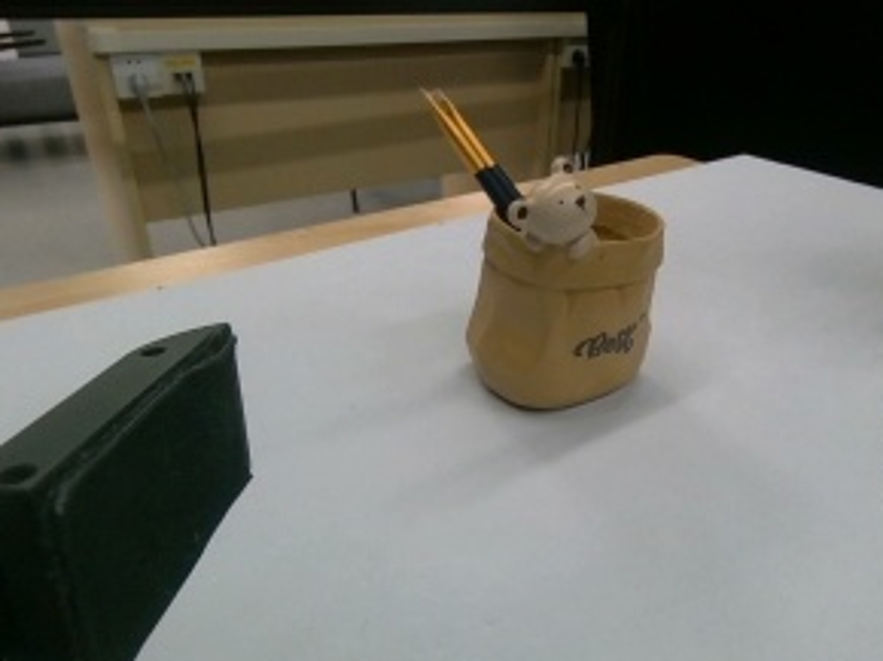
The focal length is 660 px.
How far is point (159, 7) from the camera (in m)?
1.00
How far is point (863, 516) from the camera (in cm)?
24.4
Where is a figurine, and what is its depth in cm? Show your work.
Pixel: (549, 214)
Edges: (534, 189), (592, 247)
Size in pixels = sqrt((592 - 534)^2 + (247 - 189)^2) = 82 px
Physical size ≈ 3.2 cm
Distance from the camera = focal length * physical size / size in pixels = 660 * 3.2 / 82 = 25.8 cm
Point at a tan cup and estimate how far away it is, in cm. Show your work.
Pixel: (558, 324)
Edges: (480, 287), (648, 314)
Size in pixels = sqrt((648 - 480)^2 + (314 - 287)^2) = 170 px
Physical size ≈ 7.5 cm
Distance from the camera = focal length * physical size / size in pixels = 660 * 7.5 / 170 = 29.1 cm
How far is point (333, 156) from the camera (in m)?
1.67
